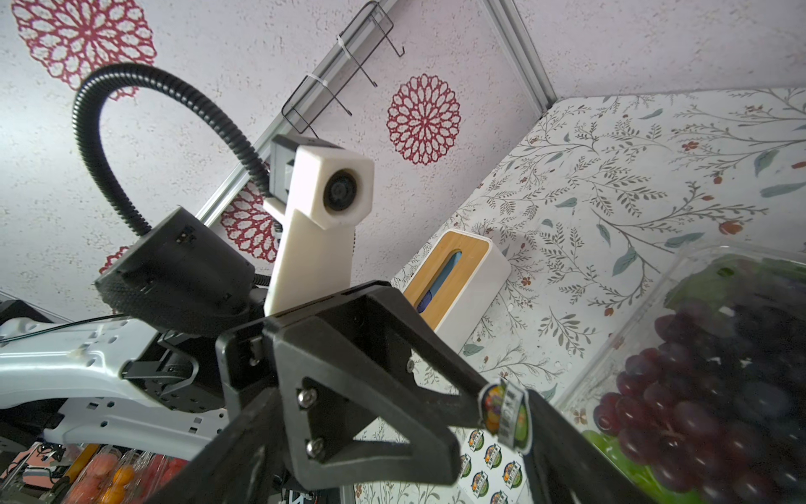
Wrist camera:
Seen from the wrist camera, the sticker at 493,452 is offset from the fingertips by 10.2 centimeters right.
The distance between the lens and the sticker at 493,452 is 30.9 centimeters.
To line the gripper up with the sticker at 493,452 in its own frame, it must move 23.9 centimeters down.
